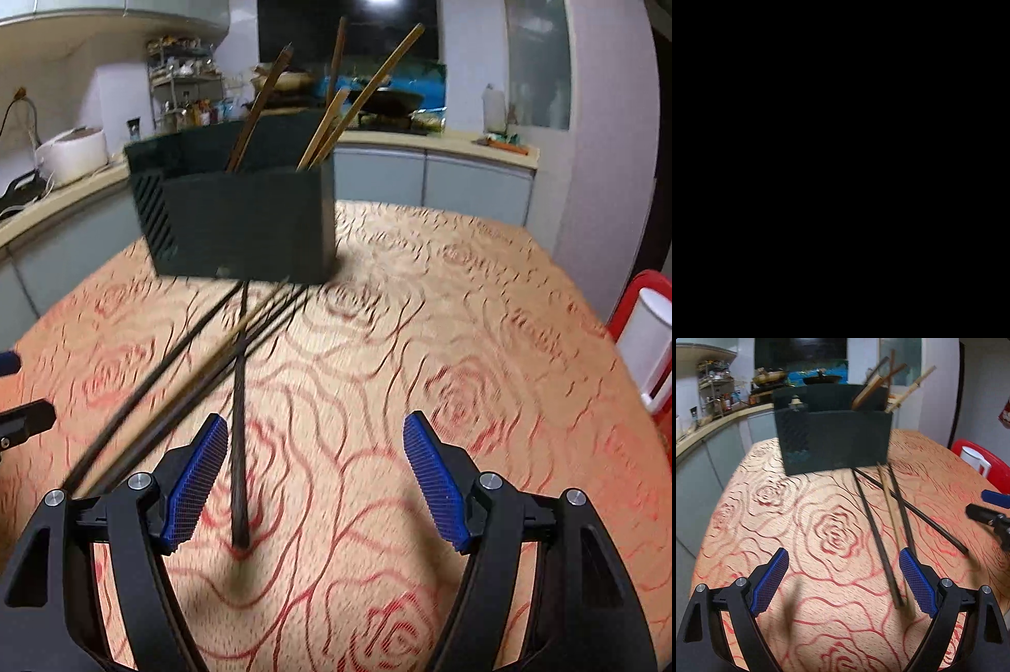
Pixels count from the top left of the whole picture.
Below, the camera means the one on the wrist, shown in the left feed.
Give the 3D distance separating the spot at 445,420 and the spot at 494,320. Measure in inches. 4.9 inches
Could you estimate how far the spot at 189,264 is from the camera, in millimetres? 309 millimetres
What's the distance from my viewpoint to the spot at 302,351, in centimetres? 23.0 centimetres
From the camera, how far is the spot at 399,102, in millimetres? 941 millimetres
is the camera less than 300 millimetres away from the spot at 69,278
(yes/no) no
